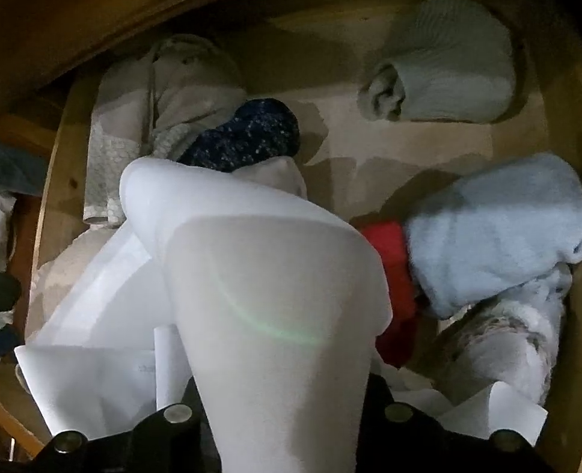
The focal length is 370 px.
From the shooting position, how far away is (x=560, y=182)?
0.120m

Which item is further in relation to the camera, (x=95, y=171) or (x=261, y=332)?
(x=95, y=171)

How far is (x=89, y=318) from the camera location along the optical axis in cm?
12.9

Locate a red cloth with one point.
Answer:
(388,261)

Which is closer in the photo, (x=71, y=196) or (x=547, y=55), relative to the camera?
(x=547, y=55)

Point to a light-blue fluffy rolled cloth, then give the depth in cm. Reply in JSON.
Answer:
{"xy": [496, 231], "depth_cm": 13.4}

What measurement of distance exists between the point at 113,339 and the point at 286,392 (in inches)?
3.50

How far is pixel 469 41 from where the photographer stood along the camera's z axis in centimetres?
16.7

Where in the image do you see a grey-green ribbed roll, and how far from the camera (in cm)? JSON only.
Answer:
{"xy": [448, 63], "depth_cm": 17.0}

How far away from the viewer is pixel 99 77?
282 millimetres

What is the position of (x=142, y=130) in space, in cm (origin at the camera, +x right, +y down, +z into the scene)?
(-9.4, -6.7, 21.5)

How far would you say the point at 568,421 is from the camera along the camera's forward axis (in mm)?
112

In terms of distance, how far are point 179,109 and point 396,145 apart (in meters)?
0.137

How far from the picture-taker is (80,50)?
0.136 metres

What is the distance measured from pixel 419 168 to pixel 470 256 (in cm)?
7.8

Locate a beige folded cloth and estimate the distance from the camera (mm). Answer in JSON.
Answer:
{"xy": [166, 93], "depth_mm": 218}

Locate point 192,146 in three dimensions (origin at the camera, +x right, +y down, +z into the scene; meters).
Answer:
(-0.061, -0.056, 0.222)

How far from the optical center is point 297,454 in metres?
0.067

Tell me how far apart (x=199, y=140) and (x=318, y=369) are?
0.596 ft

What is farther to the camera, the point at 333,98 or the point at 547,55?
the point at 333,98

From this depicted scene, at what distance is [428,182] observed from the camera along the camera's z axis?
0.200m
